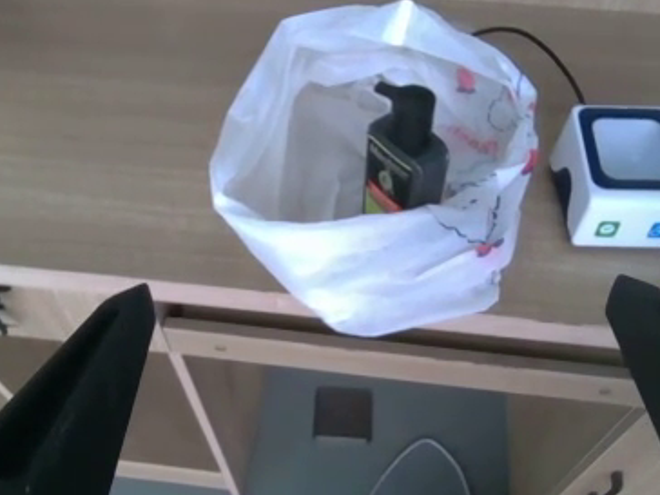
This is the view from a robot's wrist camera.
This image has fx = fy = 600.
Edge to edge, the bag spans 26 cm.
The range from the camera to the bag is 42 cm.
